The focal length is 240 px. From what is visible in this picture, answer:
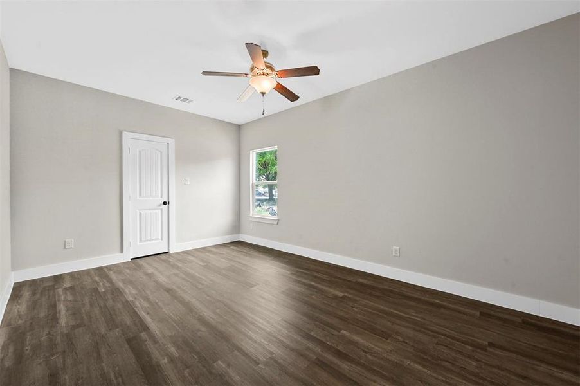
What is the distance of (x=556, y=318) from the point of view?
7.11ft

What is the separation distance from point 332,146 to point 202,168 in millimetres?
2714

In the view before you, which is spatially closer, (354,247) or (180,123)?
(354,247)

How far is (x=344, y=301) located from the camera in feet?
8.32

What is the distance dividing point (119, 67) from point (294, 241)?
11.7 ft

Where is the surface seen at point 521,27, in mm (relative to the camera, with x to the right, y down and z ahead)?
(2186, -1560, 2299)

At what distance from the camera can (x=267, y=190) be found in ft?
16.8

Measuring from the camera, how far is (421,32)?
236 centimetres

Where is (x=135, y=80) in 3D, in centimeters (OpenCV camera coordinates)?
(-212, -155, 334)

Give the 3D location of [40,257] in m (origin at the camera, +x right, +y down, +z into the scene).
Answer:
(-3.30, 0.86, 3.22)

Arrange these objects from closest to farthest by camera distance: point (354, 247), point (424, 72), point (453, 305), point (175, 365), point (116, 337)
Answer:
1. point (175, 365)
2. point (116, 337)
3. point (453, 305)
4. point (424, 72)
5. point (354, 247)

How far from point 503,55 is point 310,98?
241 centimetres

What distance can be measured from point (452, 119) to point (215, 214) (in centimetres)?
439

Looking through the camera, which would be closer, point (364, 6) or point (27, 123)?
point (364, 6)

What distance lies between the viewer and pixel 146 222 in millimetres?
4195

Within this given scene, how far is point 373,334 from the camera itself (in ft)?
6.39

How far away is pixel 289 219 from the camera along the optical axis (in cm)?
454

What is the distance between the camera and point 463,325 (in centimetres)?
210

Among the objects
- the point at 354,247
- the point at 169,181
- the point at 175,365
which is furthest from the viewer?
the point at 169,181

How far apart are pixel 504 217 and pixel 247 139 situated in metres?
4.52

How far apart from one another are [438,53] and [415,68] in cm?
31

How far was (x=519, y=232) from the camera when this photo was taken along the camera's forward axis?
236 cm

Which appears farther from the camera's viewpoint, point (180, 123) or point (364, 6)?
point (180, 123)
